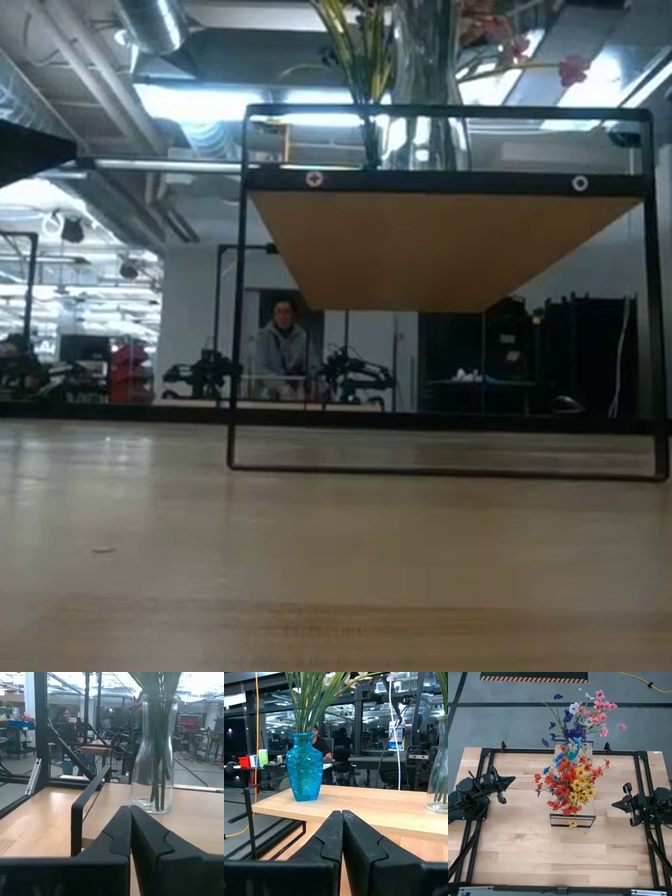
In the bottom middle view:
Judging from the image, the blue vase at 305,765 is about thirteen centimetres long.
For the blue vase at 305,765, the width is seven centimetres.
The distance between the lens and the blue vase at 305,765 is thirty-seven centimetres.
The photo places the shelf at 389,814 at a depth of thirty-one centimetres.
